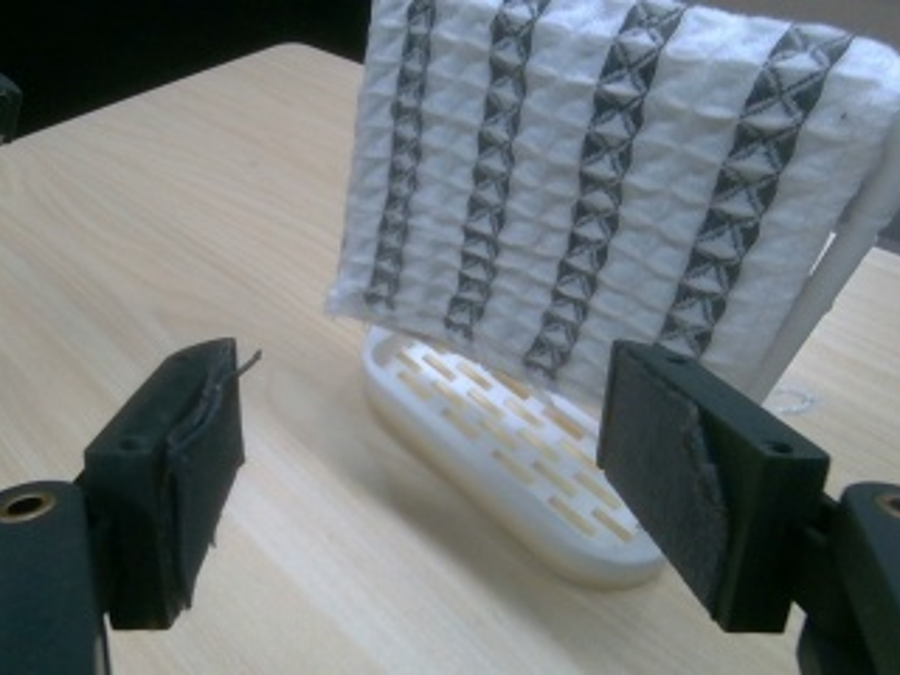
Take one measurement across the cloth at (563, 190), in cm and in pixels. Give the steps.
True size ≈ 13.8 cm
Opposite edges: (355, 157), (827, 232)
Apparent size = sqrt((827 - 355)^2 + (232 - 157)^2) = 478 px
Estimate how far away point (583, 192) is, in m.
0.170
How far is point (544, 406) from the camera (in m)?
0.293
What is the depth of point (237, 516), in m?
0.269
